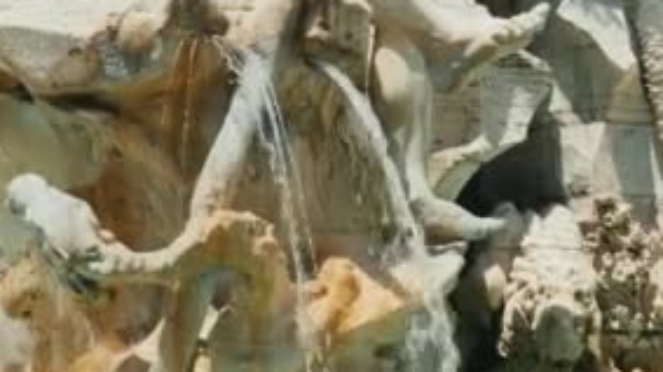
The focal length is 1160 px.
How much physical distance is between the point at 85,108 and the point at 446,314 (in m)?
1.60

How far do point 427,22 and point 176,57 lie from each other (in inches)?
41.5

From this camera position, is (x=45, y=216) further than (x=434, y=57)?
No

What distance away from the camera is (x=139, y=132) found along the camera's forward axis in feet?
13.7

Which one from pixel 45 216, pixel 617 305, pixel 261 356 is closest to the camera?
pixel 45 216

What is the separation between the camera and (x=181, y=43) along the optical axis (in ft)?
12.8

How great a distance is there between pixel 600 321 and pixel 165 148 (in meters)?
3.02

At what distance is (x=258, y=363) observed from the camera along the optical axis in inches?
154

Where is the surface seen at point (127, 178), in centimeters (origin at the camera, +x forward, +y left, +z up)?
(445, 78, 3)

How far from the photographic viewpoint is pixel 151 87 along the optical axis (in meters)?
3.98

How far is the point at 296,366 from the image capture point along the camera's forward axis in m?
3.92

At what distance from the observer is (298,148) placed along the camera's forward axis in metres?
4.35

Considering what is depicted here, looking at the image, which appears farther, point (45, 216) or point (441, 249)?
point (441, 249)

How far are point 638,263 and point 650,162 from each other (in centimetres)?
81

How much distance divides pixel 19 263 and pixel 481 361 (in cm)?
261

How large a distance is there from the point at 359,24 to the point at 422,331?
1163 mm

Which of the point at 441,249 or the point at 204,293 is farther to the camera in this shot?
the point at 441,249

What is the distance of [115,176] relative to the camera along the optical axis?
4466mm

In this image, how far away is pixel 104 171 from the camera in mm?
4452

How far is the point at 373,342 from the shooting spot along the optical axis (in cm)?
410

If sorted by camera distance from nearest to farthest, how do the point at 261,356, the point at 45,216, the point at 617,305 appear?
the point at 45,216
the point at 261,356
the point at 617,305

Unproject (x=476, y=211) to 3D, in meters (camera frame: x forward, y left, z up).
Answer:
(6.99, -0.88, -0.16)

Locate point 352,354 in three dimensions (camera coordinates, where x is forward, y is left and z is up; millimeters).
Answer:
(4105, -75, -600)
